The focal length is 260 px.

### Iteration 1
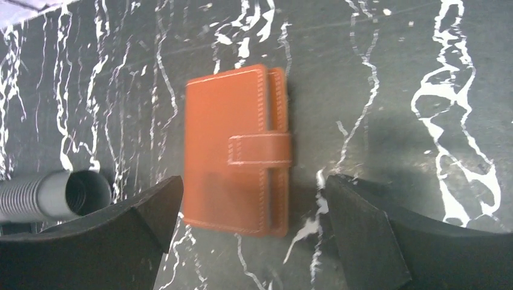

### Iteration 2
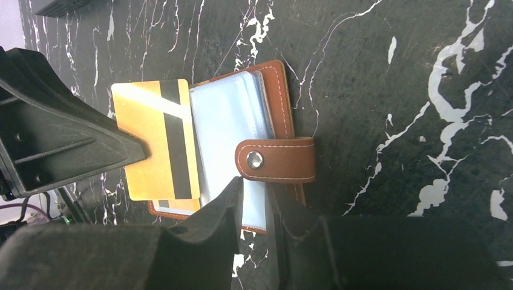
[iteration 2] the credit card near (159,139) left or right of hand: Left.
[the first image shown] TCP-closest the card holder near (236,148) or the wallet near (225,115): The card holder.
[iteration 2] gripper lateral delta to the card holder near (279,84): 20 mm to the right.
